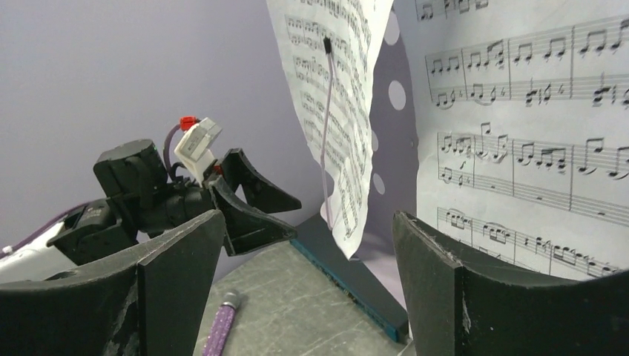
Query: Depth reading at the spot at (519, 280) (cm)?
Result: 6.4 centimeters.
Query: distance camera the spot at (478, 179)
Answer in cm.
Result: 16.2 centimeters.
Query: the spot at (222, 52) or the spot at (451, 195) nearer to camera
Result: The spot at (451, 195).
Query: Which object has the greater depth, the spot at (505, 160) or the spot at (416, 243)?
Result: The spot at (505, 160).
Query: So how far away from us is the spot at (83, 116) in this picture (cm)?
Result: 65.2 centimeters.
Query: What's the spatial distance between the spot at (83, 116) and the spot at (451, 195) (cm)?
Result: 74.4 centimeters.
